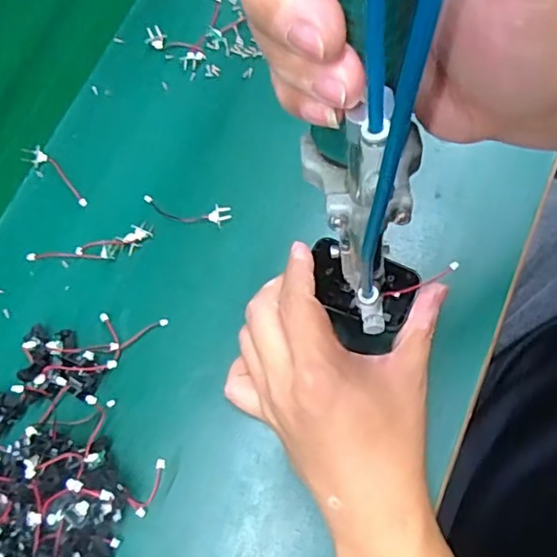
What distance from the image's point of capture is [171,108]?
17.27 inches

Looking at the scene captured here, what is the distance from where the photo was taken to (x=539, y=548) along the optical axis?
312mm

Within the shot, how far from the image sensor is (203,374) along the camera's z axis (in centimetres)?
39.1

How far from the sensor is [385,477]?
1.012 feet

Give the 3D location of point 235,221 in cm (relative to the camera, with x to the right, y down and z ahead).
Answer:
(-3.0, -4.0, 41.5)

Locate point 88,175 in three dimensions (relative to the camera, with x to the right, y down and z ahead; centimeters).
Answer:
(-13.7, -7.5, 43.0)

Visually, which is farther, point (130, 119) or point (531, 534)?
point (130, 119)

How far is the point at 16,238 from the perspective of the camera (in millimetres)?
418

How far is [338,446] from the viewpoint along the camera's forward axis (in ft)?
1.020

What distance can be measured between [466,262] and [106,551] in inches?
11.43

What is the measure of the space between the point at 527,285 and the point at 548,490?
0.815ft

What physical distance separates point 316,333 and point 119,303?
0.500ft

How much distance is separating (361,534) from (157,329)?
180 mm

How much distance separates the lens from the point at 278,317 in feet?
1.108

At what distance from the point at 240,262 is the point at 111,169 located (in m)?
0.119

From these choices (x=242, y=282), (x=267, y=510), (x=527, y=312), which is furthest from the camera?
(x=527, y=312)

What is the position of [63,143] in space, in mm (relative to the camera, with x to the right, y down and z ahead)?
(-159, -100, 438)

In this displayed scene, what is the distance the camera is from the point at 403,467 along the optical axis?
1.020 feet

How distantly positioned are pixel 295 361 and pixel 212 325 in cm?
10.0

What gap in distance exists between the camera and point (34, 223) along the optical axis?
42.0cm

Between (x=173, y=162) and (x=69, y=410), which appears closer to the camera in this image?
(x=69, y=410)

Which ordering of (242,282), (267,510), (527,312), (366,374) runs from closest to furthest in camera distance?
(366,374)
(267,510)
(242,282)
(527,312)
